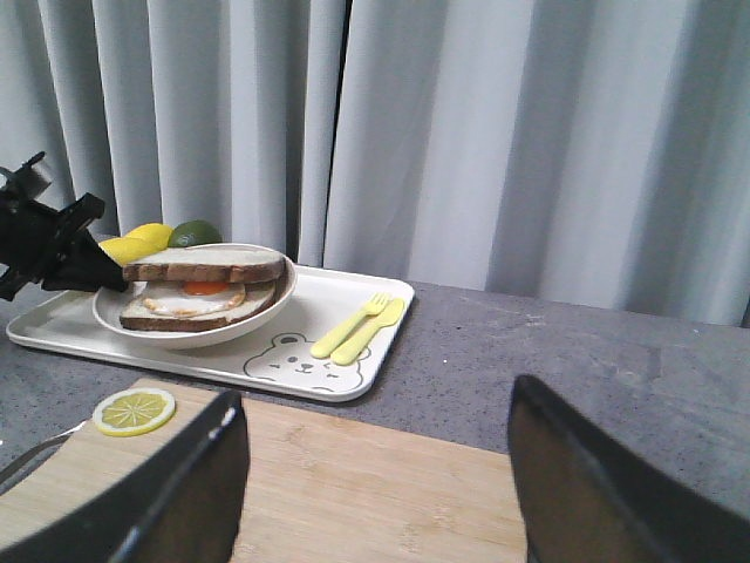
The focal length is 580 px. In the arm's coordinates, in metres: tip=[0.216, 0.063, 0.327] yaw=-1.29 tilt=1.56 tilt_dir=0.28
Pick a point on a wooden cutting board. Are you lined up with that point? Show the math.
Wooden cutting board: at (342, 489)
Where the gripper would land, going straight down: below the image
Error right in the image ≈ -0.022 m
Error up in the image ≈ 0.208 m
Image right, in the arm's axes = (cos(yaw), sin(yaw)) = (cos(-1.29), sin(-1.29)) = (0.277, -0.961)
Image up, in the arm's axes = (-sin(yaw), cos(yaw)) = (0.961, 0.277)
Move = error right × image right + error up × image up = -0.022 × (0.277, -0.961) + 0.208 × (0.961, 0.277) = (0.194, 0.079) m
Goal = tip + move = (0.216, 0.063) + (0.194, 0.079) = (0.410, 0.142) m
Length of the move = √(0.194² + 0.079²) = 0.209 m
Lined up (within 0.02 m)? 0.209 ≥ 0.02, so no
